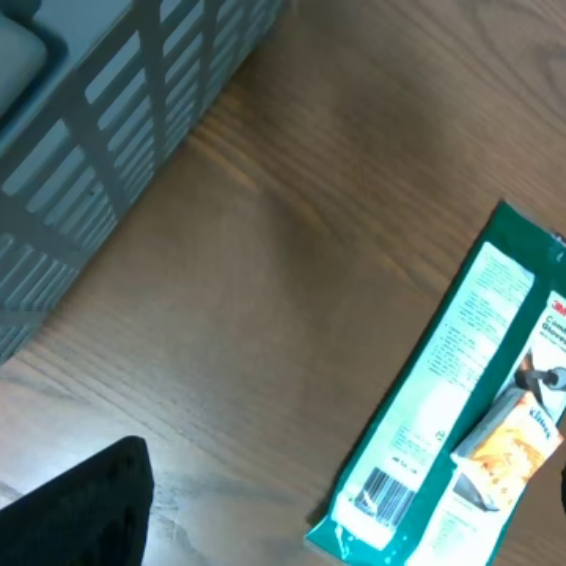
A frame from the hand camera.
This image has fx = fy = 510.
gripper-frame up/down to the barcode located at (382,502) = down by 225 mm
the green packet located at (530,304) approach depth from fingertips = 296 mm
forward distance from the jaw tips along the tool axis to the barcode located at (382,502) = 185 mm
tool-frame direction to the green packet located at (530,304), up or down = down
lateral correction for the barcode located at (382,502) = right by 16 mm
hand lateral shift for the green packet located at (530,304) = right by 138 mm
